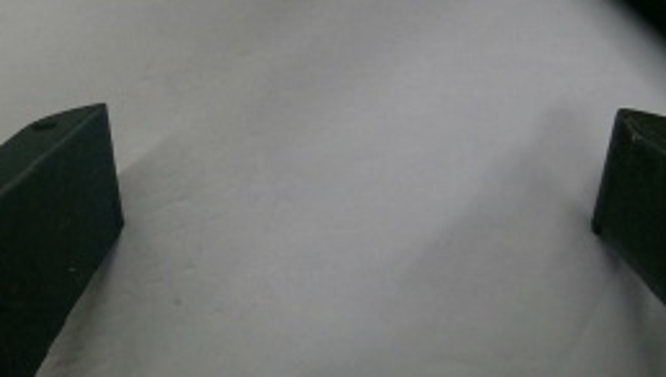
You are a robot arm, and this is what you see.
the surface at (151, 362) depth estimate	9.2cm
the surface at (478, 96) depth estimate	11.3cm
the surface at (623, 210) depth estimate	8.6cm
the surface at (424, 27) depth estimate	11.9cm
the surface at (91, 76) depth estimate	11.0cm
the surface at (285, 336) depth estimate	9.5cm
